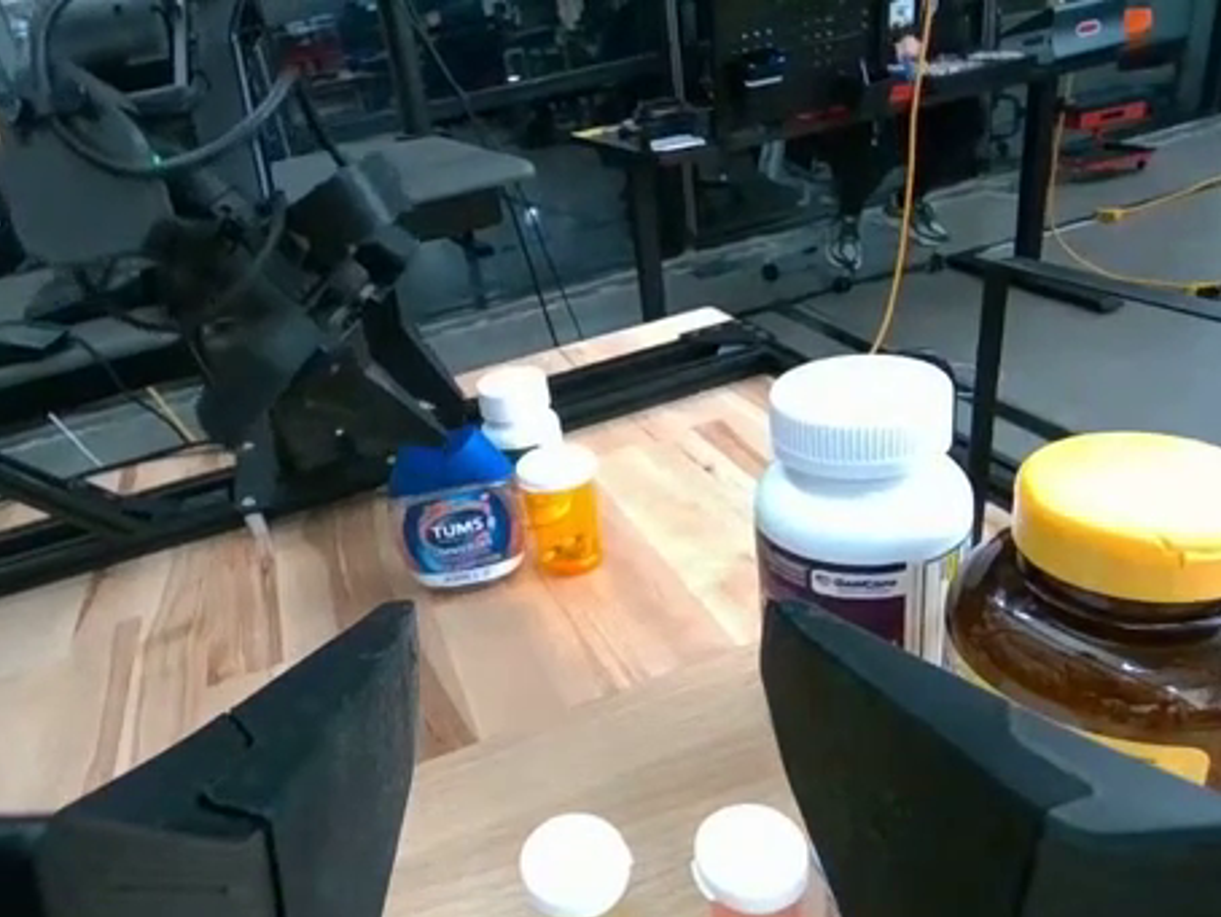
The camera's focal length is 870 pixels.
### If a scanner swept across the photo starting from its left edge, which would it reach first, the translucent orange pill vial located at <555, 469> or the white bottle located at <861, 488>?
the translucent orange pill vial

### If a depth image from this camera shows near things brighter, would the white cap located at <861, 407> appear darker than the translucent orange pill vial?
no

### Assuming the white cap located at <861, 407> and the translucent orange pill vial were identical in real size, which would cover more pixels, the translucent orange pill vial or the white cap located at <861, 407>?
the white cap

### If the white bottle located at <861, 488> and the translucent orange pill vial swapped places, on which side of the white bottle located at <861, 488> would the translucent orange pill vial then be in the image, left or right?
right

